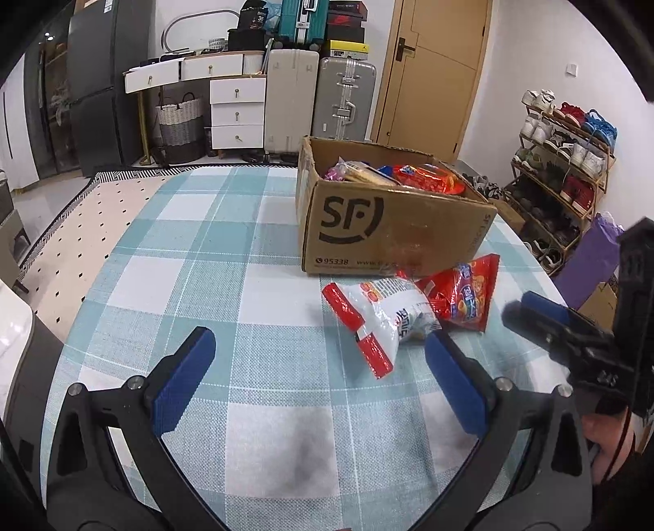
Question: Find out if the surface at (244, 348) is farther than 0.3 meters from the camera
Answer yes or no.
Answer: no

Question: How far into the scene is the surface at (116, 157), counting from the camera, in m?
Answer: approx. 1.51 meters

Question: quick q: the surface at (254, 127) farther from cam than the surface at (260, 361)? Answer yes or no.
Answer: yes

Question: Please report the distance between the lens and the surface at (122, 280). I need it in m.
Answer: approx. 0.25 meters

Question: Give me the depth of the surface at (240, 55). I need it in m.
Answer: approx. 1.25 meters

